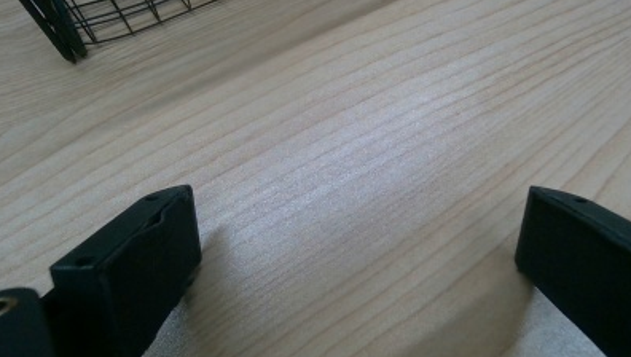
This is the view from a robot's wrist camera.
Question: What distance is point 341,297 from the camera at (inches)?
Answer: about 3.7 in

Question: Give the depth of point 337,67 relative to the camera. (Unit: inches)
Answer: about 5.2 in

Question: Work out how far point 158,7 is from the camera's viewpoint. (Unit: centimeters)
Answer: about 15.0 cm

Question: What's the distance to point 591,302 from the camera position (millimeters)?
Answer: about 66 mm

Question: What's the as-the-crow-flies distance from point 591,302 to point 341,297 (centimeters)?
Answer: about 5.5 cm

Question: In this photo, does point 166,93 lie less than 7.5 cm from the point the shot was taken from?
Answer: nope

